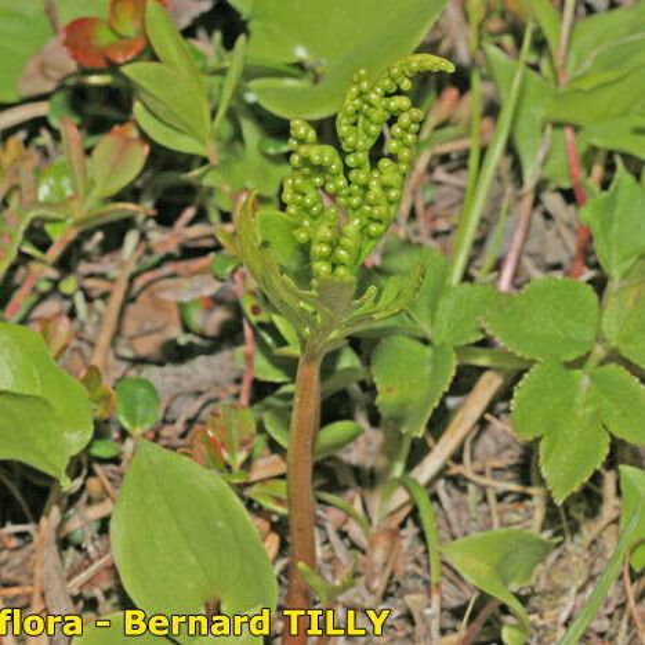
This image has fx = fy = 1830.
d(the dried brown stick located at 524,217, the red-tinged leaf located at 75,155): 3 inches.
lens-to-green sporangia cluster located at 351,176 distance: 9 inches.
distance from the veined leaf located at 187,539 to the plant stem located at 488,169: 3 inches.
